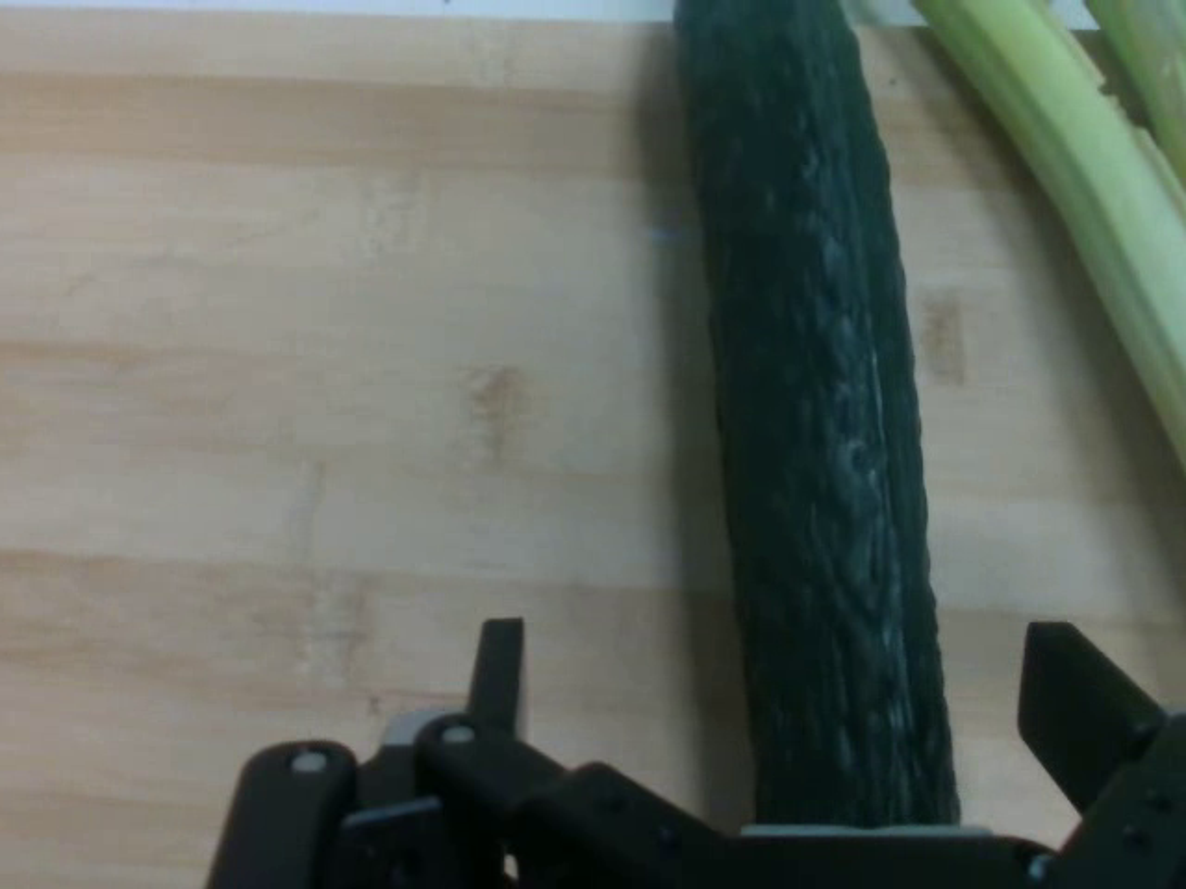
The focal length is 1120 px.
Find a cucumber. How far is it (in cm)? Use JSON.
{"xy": [818, 399], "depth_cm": 20.4}
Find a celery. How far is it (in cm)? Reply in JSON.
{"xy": [1114, 186], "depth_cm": 22.9}
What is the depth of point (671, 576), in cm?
23.3
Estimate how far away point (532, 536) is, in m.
0.237
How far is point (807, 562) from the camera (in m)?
0.197
